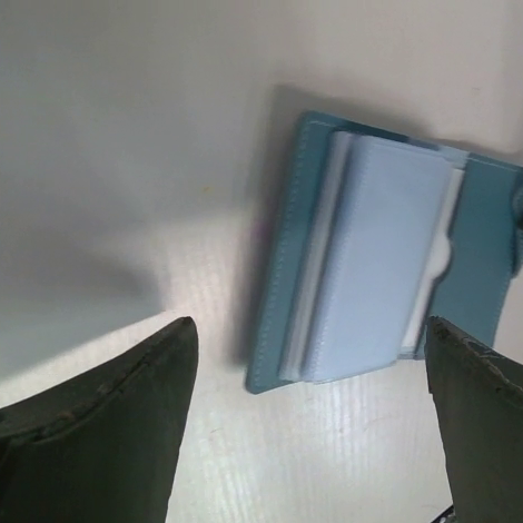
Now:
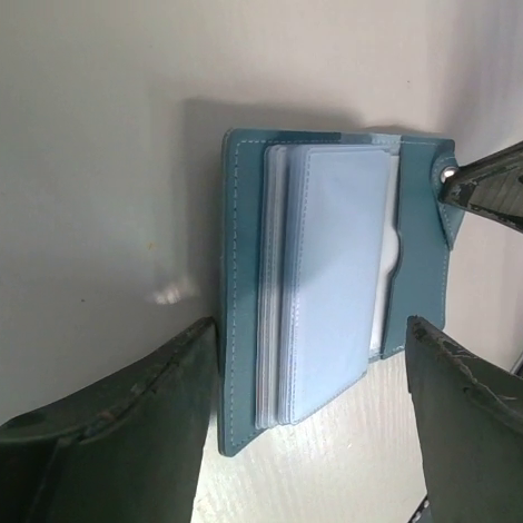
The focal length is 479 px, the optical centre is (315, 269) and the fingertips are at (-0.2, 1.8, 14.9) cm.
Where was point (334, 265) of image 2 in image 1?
[376, 249]
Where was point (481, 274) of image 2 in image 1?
out of view
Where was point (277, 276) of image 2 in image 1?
[319, 244]
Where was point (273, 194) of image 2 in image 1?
[332, 171]
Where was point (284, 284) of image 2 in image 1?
[329, 254]
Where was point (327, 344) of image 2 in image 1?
[355, 324]
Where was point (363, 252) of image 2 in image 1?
[406, 247]
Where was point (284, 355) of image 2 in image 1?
[318, 320]
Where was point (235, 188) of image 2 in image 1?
[300, 159]
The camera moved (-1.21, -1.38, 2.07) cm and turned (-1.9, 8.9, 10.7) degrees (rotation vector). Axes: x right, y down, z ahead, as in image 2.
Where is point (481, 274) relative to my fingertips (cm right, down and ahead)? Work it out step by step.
In image 1: out of view, so can't triangulate
Depth: about 33.4 cm
Right of the camera = (x - centre x) * depth / focal length = (481 - 315) * 33.4 / 479 = 11.6 cm
Down from the camera = (y - centre y) * depth / focal length = (274 - 269) * 33.4 / 479 = 0.3 cm
From the fingertips = (right, down, depth) - fingertips = (11.6, 0.3, 33.4) - (-0.2, 1.8, 14.9) = (11.8, -1.5, 18.5) cm
If I closed now, would that point be between the fingertips? no
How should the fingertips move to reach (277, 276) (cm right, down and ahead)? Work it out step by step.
In image 1: (319, 244)
Lens distortion: small
With the camera's turn undone = (319, 244) rotated by (1.9, -8.9, -10.7) degrees = (238, 234)
Disparity in y = 234 - 276 = -42 px
Pixels from centre = 234 - 269 = -35 px
Depth = (focal length * move down - pixels from centre * move ahead) / disparity = (479 * (-1.38) - (-35) * 2.07) / (-42) = (-661.02 - (-72.45)) / (-42) = -588.57 / (-42) = 14.0 cm
Right of the camera = (x - centre x) * depth / focal length = (277 - 315) * 14.0 / 479 = -1.1 cm
Down from the camera = (y - centre y) * depth / focal length = (276 - 269) * 14.0 / 479 = 0.2 cm
From the fingertips = (right, down, depth) - fingertips = (-1.1, 0.2, 14.0) - (-0.2, 1.8, 14.9) = (-0.9, -1.6, -0.9) cm
If I closed now, would that point be between the fingertips? maybe
